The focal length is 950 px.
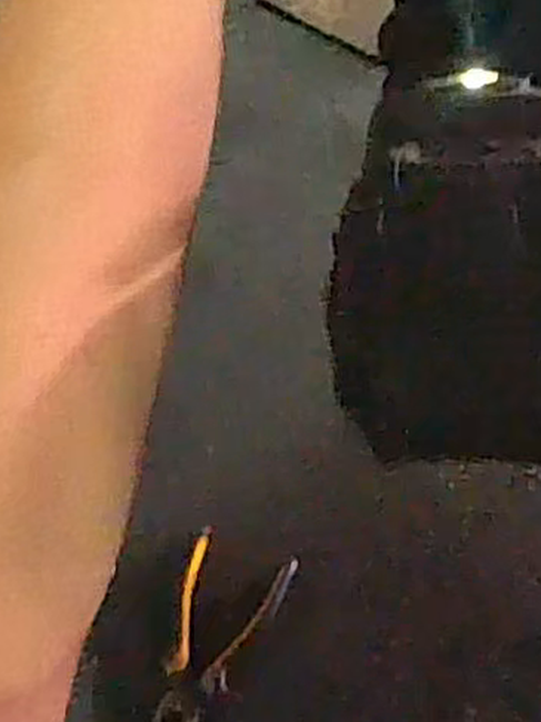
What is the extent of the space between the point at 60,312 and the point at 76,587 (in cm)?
8.8

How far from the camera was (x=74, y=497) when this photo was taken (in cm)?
28.6

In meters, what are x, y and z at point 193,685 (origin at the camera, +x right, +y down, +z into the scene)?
(-0.067, 0.283, 0.838)

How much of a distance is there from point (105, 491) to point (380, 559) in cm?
59.8

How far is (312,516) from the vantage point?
869 mm

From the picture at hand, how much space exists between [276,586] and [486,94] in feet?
2.075

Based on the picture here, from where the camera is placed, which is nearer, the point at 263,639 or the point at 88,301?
the point at 88,301

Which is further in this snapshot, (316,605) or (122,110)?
(316,605)

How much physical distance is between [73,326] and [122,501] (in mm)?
68

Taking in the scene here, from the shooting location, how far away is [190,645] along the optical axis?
84.6cm

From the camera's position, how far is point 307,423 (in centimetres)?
87.6

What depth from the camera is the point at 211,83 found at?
0.282m

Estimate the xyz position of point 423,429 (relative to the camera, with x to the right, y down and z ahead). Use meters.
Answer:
(0.141, 0.063, 0.871)

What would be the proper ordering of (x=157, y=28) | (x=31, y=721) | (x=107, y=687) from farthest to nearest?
(x=107, y=687), (x=31, y=721), (x=157, y=28)

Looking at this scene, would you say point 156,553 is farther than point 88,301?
Yes

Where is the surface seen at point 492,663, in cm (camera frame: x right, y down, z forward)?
(19.7, 26.8, 83.6)

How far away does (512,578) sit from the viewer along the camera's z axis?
0.850 meters

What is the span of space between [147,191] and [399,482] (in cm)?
63.2

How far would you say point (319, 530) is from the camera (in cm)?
86.6

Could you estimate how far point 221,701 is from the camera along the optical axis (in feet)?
2.746

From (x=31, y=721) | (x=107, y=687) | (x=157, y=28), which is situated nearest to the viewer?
(x=157, y=28)

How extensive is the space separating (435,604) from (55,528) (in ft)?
2.079

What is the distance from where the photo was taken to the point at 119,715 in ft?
2.690
